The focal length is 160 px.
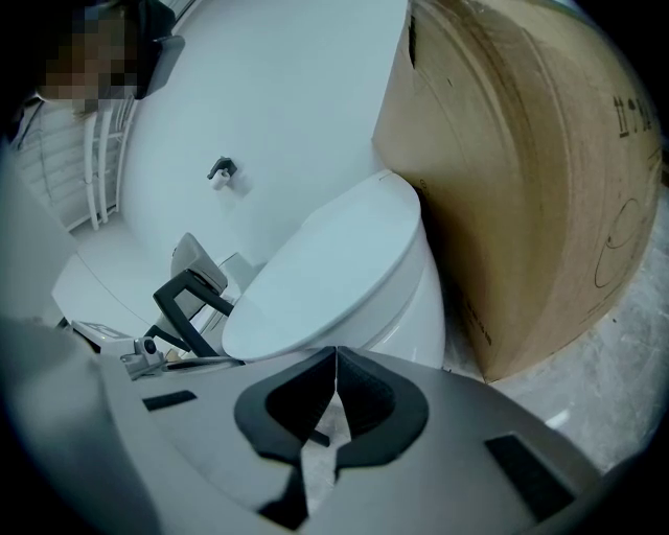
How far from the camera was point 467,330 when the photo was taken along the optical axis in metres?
0.37

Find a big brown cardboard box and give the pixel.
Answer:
[522, 178]

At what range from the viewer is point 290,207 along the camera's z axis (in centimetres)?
90.2

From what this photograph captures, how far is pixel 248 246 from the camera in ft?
3.68

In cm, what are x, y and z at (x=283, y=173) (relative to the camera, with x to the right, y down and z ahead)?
(-29.7, -54.0, 78.8)

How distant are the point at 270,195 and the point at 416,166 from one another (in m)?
0.87

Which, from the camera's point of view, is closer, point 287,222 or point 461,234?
point 461,234

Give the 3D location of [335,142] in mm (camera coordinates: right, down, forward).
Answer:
(-6, -635, 665)

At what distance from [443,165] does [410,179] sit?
0.20 m

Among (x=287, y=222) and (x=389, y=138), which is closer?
(x=389, y=138)

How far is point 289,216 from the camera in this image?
37.01 inches

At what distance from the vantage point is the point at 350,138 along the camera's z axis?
0.64 metres

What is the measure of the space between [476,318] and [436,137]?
353mm

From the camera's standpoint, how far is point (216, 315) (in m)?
0.73

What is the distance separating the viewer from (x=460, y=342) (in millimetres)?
376

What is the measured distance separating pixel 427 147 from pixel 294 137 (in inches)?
31.37

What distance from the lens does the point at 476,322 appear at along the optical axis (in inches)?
10.99

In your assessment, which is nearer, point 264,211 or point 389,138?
point 389,138
